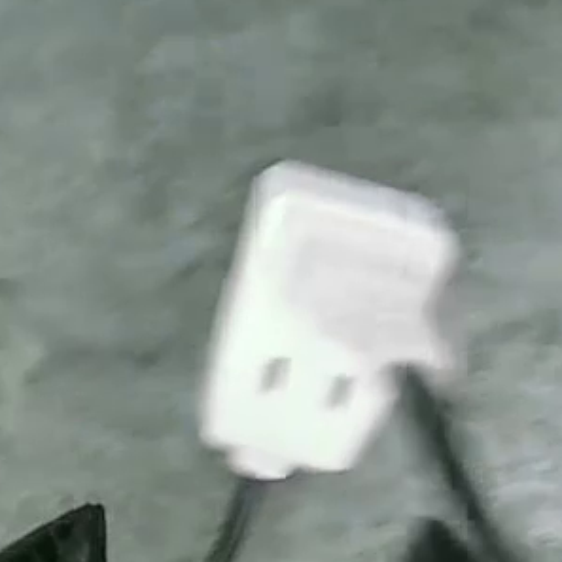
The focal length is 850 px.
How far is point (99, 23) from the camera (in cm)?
13.8
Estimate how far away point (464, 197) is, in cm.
14.8
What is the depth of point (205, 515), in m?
0.18
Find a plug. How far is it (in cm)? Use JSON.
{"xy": [343, 262], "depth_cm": 13.5}
